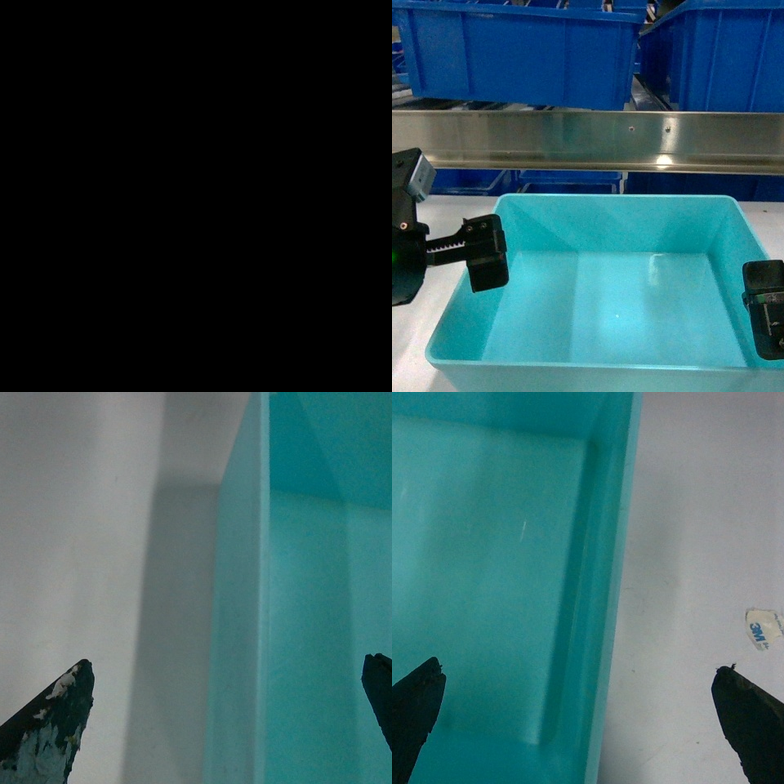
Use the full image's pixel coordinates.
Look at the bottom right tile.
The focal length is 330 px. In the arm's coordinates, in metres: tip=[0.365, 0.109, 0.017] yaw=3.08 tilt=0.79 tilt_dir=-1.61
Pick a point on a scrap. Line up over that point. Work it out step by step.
Scrap: at (768, 626)
Where the gripper would land: (567, 675)
Error right in the picture ≈ 0.135 m
Error up in the picture ≈ 0.034 m
Picture right, in the arm's axes = (cos(yaw), sin(yaw)) = (cos(3.08), sin(3.08)) = (-0.998, 0.062)
Picture up, in the arm's axes = (-sin(yaw), cos(yaw)) = (-0.062, -0.998)
Move = error right × picture right + error up × picture up = 0.135 × (-0.998, 0.062) + 0.034 × (-0.062, -0.998) = (-0.137, -0.026) m
New position = tip + move = (0.365, 0.109) + (-0.137, -0.026) = (0.228, 0.083) m
Distance to move = √((-0.137)² + (-0.026)²) = 0.139 m
Lined up already (within 0.02 m)? 0.139 ≥ 0.02, so no
